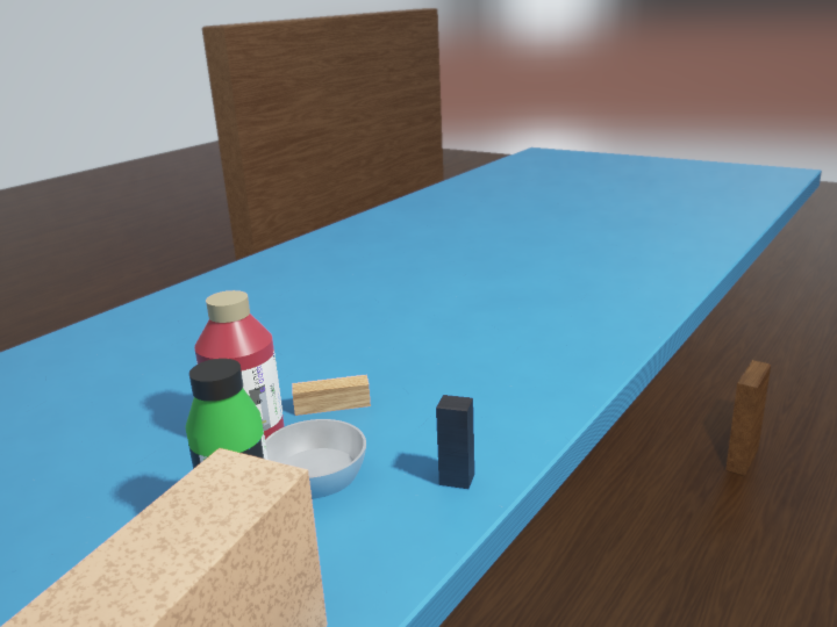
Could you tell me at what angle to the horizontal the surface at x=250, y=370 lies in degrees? 89
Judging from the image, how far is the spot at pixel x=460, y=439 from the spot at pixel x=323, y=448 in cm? 12.0
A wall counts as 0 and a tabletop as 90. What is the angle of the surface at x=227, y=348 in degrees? 34
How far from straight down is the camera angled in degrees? 67
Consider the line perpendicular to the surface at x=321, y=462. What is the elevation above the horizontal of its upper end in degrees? 90
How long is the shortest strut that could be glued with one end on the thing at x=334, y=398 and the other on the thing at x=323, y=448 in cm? 4.8
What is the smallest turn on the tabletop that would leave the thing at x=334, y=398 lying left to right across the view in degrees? 10
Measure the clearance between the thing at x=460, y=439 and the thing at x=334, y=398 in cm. 11.3
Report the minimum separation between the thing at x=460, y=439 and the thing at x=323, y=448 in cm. 5.3
